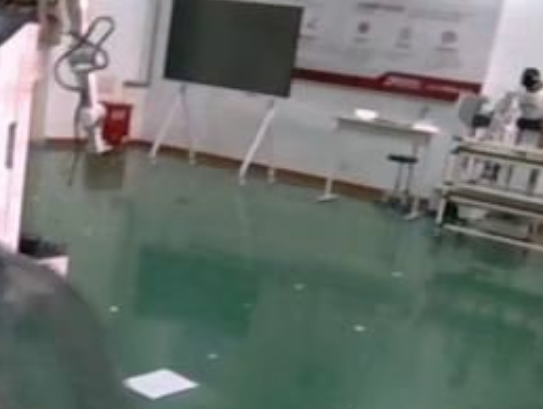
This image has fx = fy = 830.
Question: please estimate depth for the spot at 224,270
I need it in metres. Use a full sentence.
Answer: Along the camera's viewing axis, the spot at 224,270 is 4.486 m out.

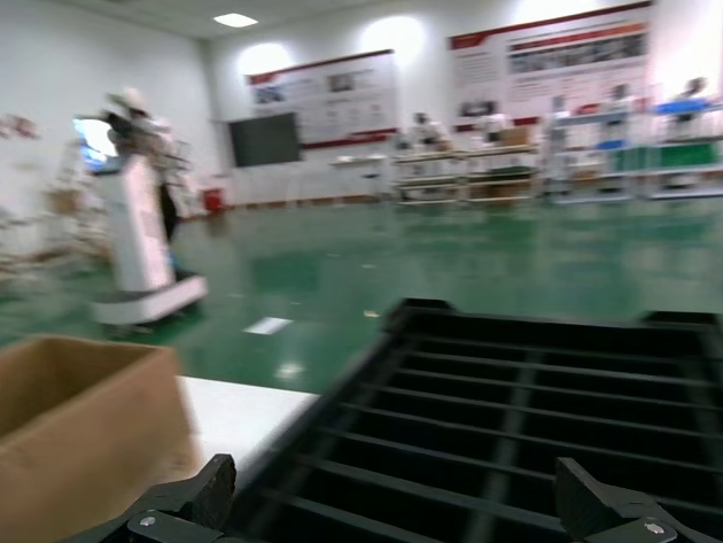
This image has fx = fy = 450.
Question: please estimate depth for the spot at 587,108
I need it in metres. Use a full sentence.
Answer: Along the camera's viewing axis, the spot at 587,108 is 5.823 m out.

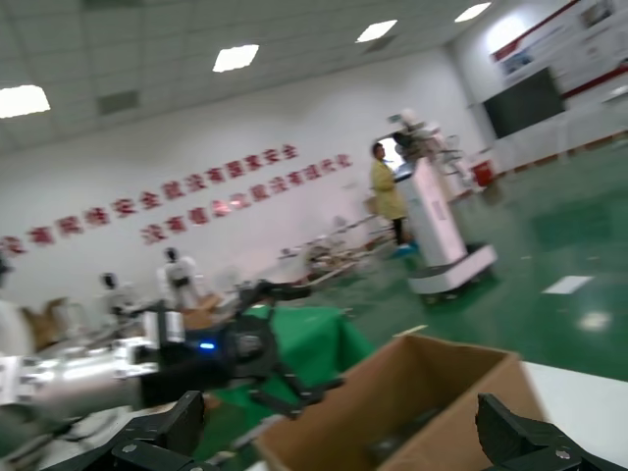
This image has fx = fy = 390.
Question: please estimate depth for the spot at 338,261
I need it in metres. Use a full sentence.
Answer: Along the camera's viewing axis, the spot at 338,261 is 6.202 m out.

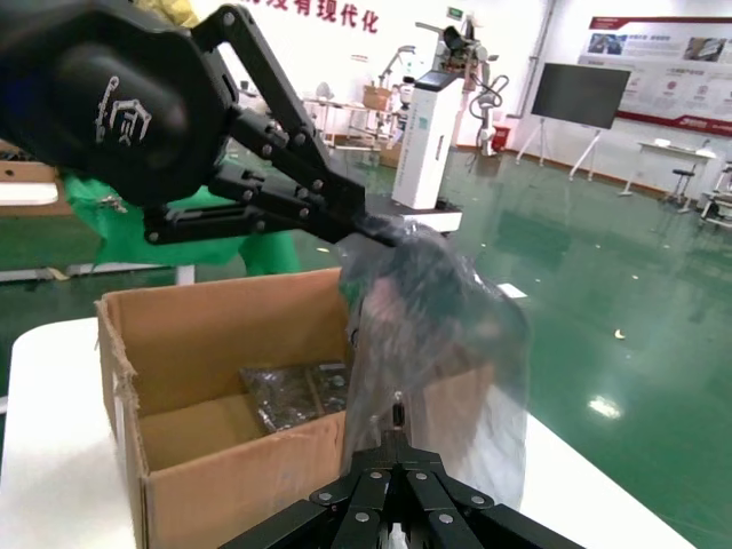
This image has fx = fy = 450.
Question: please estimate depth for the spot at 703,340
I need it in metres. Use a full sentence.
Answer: Along the camera's viewing axis, the spot at 703,340 is 2.632 m out.

